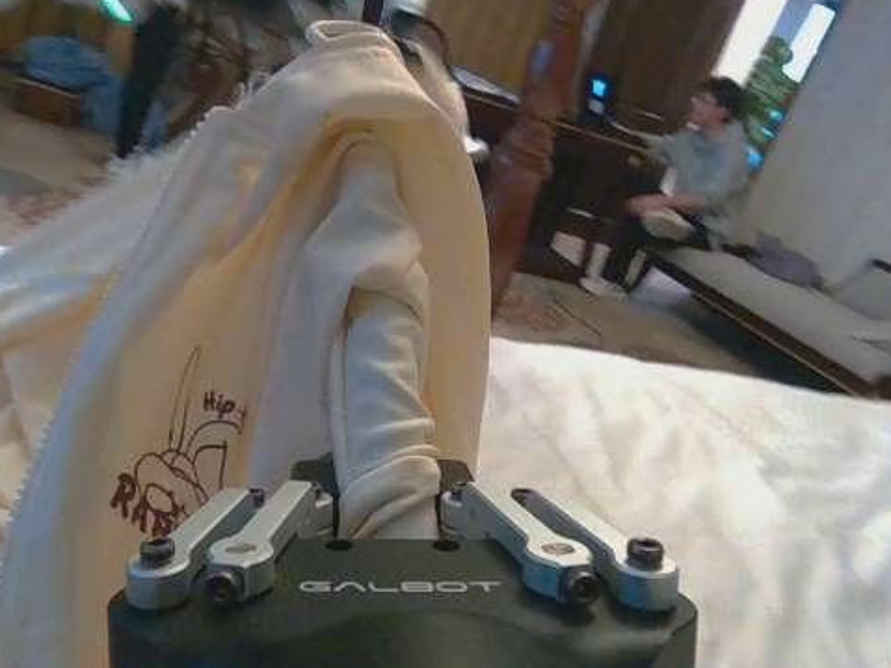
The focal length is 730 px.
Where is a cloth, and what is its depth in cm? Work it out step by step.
Pixel: (709, 164)
Edge pixels: (689, 129), (741, 213)
Apparent size = sqrt((741 - 689)^2 + (213 - 129)^2) = 99 px
Real size ≈ 51.6 cm
Depth = focal length * real size / apparent size = 730 * 51.6 / 99 = 380.5 cm
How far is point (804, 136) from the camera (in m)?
4.062
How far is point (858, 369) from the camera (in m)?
2.782
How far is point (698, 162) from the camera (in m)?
3.753
